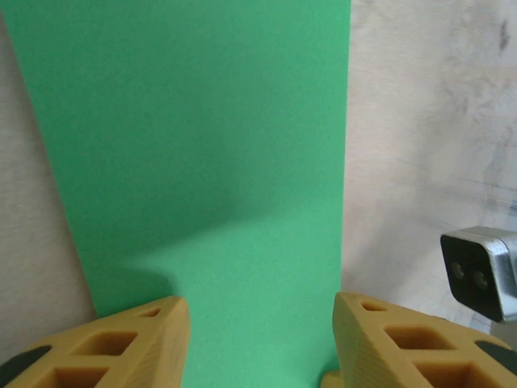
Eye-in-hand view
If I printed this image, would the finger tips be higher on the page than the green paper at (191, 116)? No.
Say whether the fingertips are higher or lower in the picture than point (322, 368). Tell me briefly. In the picture, the fingertips appear higher than point (322, 368).
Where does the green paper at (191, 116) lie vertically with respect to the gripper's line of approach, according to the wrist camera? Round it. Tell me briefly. Looks like 2 inches up.
